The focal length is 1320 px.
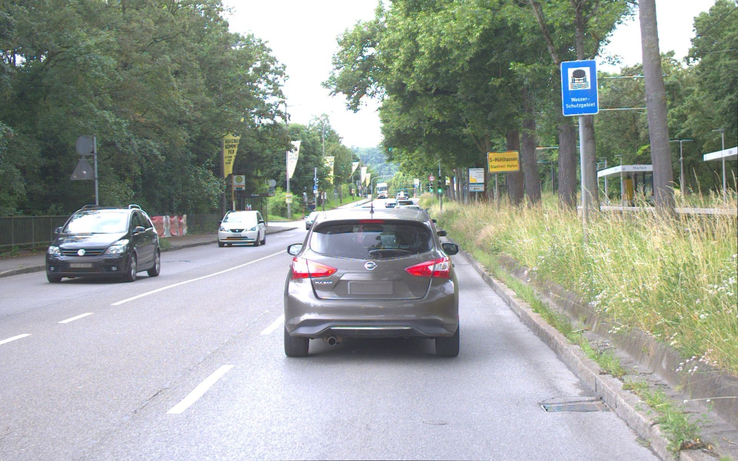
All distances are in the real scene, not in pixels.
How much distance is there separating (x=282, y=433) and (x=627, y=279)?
480 cm

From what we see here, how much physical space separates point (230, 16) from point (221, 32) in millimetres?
1455

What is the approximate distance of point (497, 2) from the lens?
28.3m

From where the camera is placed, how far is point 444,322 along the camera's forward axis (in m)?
12.5

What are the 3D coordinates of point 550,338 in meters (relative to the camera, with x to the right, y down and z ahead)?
(2.13, 1.29, 15.24)

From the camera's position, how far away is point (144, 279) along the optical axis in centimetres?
2750

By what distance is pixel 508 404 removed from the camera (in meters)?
10.4

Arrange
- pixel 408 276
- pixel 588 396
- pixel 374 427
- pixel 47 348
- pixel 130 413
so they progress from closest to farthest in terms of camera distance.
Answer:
pixel 374 427 < pixel 130 413 < pixel 588 396 < pixel 408 276 < pixel 47 348

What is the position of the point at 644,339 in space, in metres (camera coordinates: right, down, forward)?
(2.43, 0.99, 11.53)

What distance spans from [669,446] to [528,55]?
27.6 m

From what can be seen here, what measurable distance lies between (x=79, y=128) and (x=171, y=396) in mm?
31072

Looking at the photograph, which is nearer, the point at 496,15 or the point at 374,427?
the point at 374,427

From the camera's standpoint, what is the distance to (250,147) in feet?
262

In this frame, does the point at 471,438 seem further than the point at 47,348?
No

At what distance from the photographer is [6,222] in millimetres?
38597

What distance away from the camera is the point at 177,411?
10054mm

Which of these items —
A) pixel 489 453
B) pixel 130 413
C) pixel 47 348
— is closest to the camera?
pixel 489 453

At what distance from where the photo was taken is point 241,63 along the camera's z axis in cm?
6584

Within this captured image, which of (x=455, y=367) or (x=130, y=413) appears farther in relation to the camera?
(x=455, y=367)

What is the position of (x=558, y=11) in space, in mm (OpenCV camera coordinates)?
(4667, -5181, 32026)

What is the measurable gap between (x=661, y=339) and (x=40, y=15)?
32215 mm

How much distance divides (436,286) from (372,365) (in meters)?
1.02

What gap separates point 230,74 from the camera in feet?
227
